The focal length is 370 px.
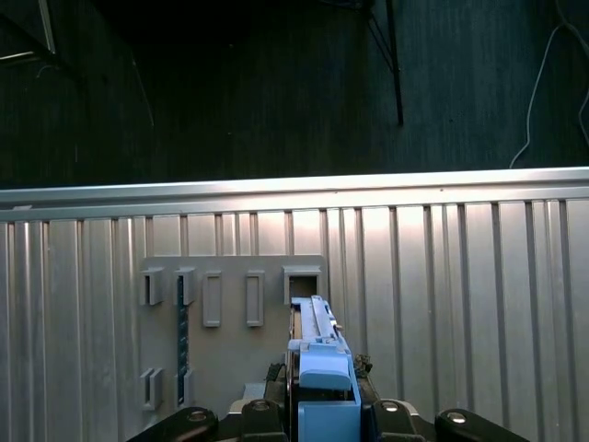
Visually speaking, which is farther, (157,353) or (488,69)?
(488,69)

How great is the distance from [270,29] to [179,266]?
3.638 feet

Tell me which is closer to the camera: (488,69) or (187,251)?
(187,251)

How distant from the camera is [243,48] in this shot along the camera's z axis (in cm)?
124.3

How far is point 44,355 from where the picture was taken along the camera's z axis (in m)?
0.406

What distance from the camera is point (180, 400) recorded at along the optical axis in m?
0.378

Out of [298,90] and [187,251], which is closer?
[187,251]

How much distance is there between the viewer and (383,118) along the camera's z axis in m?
1.231

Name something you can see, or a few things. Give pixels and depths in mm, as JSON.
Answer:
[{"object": "ribbed aluminium counter", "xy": [460, 295], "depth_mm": 414}, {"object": "flat grey fixture plate", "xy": [231, 305], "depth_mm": 397}]

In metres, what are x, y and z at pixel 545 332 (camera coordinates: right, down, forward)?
(0.289, 0.124, 0.414)

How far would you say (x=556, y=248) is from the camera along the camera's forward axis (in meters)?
0.416

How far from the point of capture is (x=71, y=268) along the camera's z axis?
1.342 ft

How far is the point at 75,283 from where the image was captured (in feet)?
1.341

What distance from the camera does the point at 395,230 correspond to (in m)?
0.417

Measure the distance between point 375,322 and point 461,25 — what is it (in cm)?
126.0

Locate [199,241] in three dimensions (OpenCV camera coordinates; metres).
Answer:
(-0.106, 0.019, 0.410)

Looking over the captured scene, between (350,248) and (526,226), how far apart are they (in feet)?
0.679

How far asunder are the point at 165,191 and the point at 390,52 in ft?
3.254
